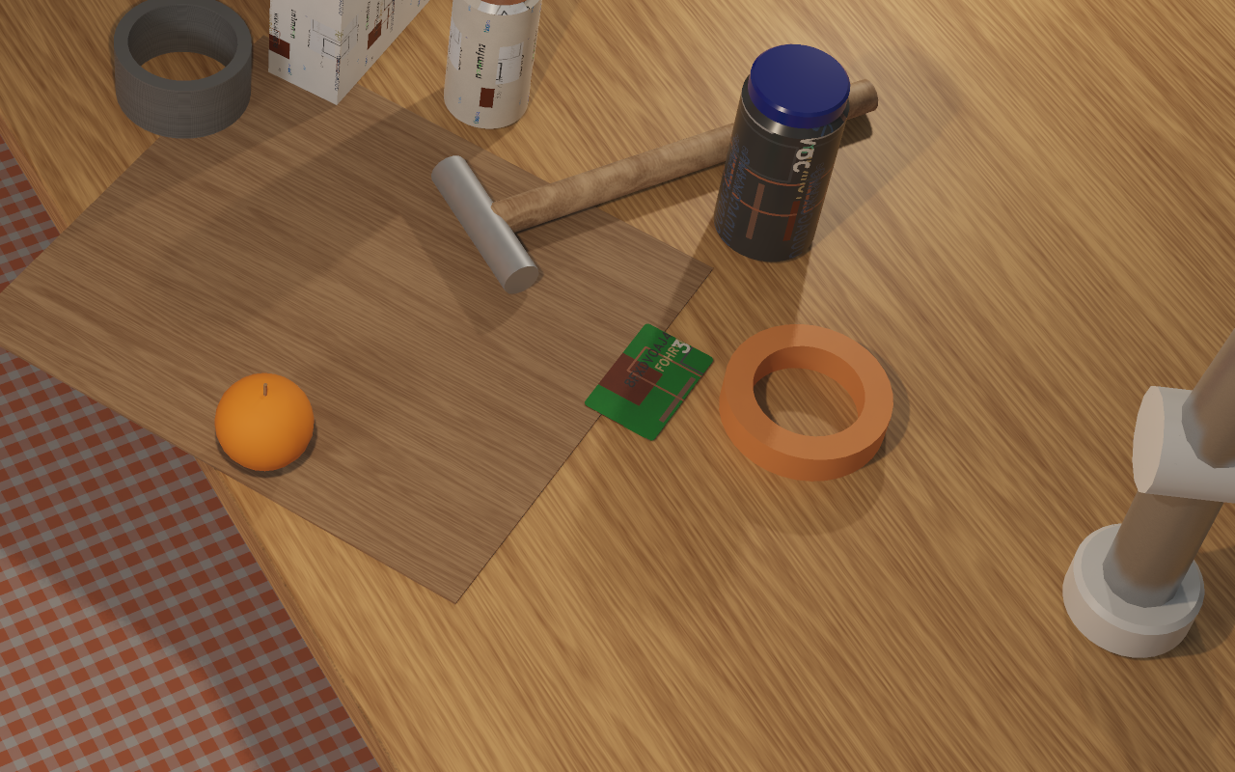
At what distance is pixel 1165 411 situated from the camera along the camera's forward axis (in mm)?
1518

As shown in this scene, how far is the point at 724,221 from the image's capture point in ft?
5.952

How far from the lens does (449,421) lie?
5.592 ft

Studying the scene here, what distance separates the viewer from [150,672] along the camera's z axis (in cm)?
229.1

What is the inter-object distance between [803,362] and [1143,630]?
298 mm

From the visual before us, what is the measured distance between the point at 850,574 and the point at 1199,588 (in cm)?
22.2

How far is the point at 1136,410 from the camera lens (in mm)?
1785

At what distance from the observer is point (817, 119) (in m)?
1.712

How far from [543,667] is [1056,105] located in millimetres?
647

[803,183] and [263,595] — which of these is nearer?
[803,183]

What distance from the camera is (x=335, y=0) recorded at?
178.7 centimetres

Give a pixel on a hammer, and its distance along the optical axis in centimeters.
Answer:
[580,192], 181.2 centimeters

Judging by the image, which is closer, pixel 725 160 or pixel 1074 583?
pixel 1074 583

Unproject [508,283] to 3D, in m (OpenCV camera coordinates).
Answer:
(-0.074, -0.070, 1.764)

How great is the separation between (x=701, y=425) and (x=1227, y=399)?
1.301 ft

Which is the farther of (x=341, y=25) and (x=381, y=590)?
(x=341, y=25)

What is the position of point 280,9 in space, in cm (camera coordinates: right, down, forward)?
(-23.7, -26.4, 182.2)

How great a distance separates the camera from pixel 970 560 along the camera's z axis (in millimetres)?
1689
